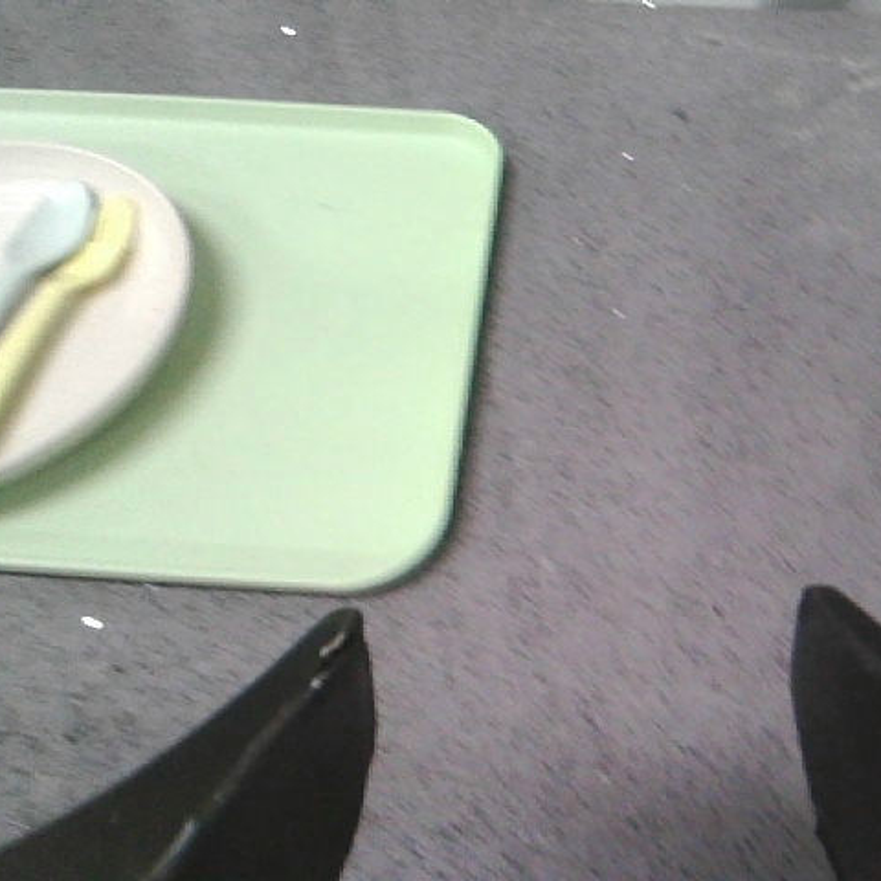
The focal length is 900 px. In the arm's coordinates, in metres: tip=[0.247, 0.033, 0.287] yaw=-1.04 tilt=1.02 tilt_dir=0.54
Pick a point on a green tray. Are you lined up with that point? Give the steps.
Green tray: at (287, 454)
Where the gripper would land if lowered vertically: below the picture
Error right in the picture: about -0.121 m
Error up in the picture: about 0.161 m
Picture right, in the arm's axes = (cos(yaw), sin(yaw)) = (cos(-1.04), sin(-1.04)) = (0.506, -0.862)
Picture up, in the arm's axes = (-sin(yaw), cos(yaw)) = (0.862, 0.506)
Move = error right * picture right + error up * picture up = -0.121 * (0.506, -0.862) + 0.161 * (0.862, 0.506) = (0.078, 0.186) m
New position = tip + move = (0.247, 0.033) + (0.078, 0.186) = (0.325, 0.219) m
Length of the move = sqrt(0.078^2 + 0.186^2) = 0.202 m
Lined up (within 0.02 m)? 0.202 >= 0.02, so no
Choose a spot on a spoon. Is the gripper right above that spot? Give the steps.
Spoon: at (57, 224)
Where the gripper would land if lowered vertically: below the picture
Error right in the picture: about -0.242 m
Error up in the picture: about 0.280 m
Picture right, in the arm's axes = (cos(yaw), sin(yaw)) = (cos(-1.04), sin(-1.04)) = (0.506, -0.862)
Picture up, in the arm's axes = (-sin(yaw), cos(yaw)) = (0.862, 0.506)
Move = error right * picture right + error up * picture up = -0.242 * (0.506, -0.862) + 0.280 * (0.862, 0.506) = (0.119, 0.350) m
New position = tip + move = (0.247, 0.033) + (0.119, 0.350) = (0.366, 0.383) m
Length of the move = sqrt(0.119^2 + 0.350^2) = 0.370 m
Lined up (within 0.02 m)? 0.370 >= 0.02, so no
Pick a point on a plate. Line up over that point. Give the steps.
Plate: at (120, 331)
Where the gripper would land if lowered vertically: below the picture
Error right in the picture: about -0.199 m
Error up in the picture: about 0.219 m
Picture right, in the arm's axes = (cos(yaw), sin(yaw)) = (cos(-1.04), sin(-1.04)) = (0.506, -0.862)
Picture up, in the arm's axes = (-sin(yaw), cos(yaw)) = (0.862, 0.506)
Move = error right * picture right + error up * picture up = -0.199 * (0.506, -0.862) + 0.219 * (0.862, 0.506) = (0.088, 0.282) m
New position = tip + move = (0.247, 0.033) + (0.088, 0.282) = (0.335, 0.315) m
Length of the move = sqrt(0.088^2 + 0.282^2) = 0.295 m
Lined up before moving (within 0.02 m)? 0.295 >= 0.02, so no
